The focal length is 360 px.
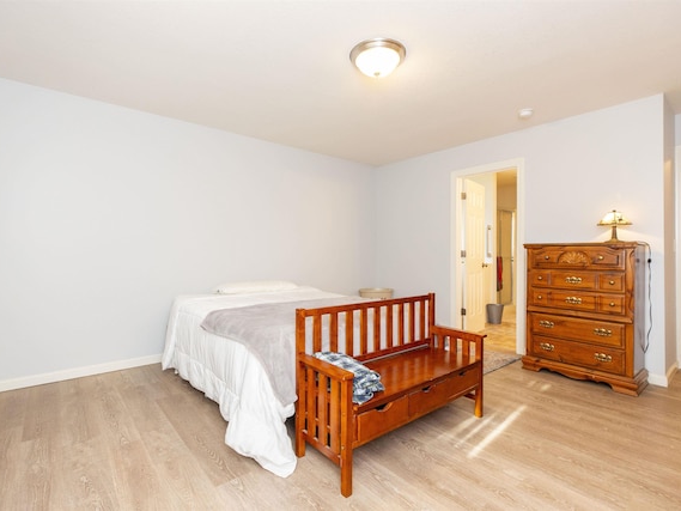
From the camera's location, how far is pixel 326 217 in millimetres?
4836

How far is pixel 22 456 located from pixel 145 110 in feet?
9.19

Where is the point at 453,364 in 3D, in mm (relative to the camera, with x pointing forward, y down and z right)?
(2347, 700, 721)

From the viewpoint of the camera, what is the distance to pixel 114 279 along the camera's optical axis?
10.5 ft

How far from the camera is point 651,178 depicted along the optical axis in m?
3.06

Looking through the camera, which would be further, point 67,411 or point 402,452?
point 67,411

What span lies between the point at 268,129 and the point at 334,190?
1.40 meters

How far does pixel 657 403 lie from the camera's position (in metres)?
2.66

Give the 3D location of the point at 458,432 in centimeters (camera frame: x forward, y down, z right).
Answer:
(223, 108, 72)

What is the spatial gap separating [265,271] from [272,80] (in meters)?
2.13

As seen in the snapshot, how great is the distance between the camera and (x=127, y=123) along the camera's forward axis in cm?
325

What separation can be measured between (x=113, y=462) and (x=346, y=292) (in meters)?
3.50

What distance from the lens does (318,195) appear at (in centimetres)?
475

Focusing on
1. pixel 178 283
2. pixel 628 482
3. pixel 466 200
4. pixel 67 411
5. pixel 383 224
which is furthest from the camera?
pixel 383 224

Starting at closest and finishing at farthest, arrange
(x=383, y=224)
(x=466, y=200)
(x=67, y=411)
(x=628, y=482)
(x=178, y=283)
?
(x=628, y=482) < (x=67, y=411) < (x=178, y=283) < (x=466, y=200) < (x=383, y=224)

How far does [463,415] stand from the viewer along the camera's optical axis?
246 centimetres

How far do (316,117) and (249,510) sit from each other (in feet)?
10.1

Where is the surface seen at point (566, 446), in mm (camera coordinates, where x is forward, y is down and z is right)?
(2070, 1077, 1271)

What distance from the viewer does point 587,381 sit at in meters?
3.09

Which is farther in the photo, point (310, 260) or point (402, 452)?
point (310, 260)

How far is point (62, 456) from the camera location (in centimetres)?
190

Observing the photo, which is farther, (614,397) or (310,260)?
(310,260)

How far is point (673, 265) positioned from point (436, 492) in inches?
128
